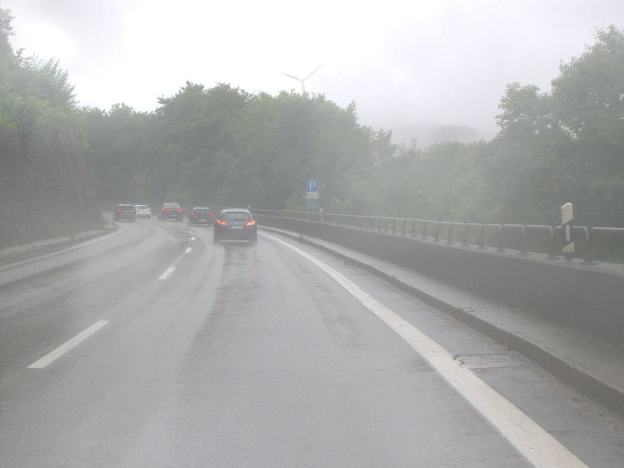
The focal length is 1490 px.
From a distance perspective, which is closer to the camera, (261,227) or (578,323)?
(578,323)

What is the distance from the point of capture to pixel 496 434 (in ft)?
33.9

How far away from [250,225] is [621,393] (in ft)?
164

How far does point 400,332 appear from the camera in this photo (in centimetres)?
1825

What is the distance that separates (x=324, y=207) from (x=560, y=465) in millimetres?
64852

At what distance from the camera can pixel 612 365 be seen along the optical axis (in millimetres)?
12568

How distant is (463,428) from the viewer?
412 inches

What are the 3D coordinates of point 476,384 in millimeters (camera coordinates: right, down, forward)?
(1402, 1269, 12676)

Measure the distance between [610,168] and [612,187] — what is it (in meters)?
2.32

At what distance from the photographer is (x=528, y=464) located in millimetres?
8802

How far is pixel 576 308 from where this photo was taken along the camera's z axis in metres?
16.5

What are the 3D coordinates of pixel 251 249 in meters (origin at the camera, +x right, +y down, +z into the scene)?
(-2.49, 0.61, 60.76)

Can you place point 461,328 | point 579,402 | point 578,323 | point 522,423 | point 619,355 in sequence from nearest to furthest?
point 522,423, point 579,402, point 619,355, point 578,323, point 461,328

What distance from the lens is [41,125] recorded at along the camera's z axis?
193 feet

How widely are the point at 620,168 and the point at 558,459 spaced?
5292cm

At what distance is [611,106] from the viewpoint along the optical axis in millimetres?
61963

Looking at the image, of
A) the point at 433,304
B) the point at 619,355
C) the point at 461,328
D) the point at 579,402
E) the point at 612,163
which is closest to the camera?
the point at 579,402

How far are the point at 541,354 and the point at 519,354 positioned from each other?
62 centimetres

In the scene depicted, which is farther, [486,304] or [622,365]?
[486,304]

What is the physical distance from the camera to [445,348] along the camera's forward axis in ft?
53.3

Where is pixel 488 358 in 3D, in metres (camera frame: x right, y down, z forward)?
(1.78, 1.25, 14.99)

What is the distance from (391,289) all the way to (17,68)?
48.8 m

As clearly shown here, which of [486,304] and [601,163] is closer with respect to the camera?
[486,304]
